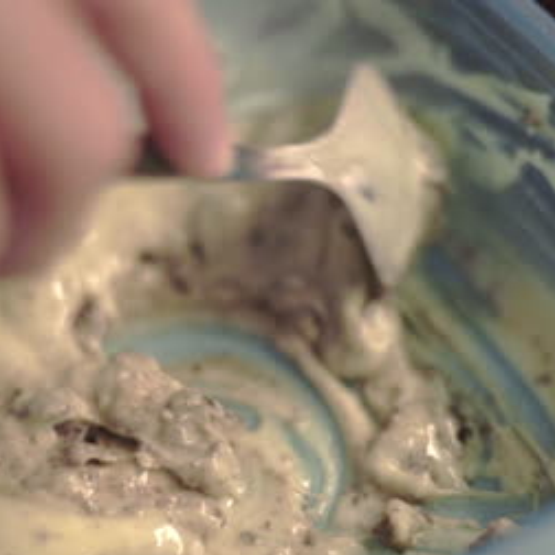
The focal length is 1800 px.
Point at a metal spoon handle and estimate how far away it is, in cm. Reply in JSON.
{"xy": [241, 164], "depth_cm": 43.0}
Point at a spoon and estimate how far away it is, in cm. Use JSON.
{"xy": [357, 170], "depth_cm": 46.4}
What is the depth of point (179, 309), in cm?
47.9
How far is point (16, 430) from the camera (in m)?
0.424
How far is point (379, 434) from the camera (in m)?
0.451
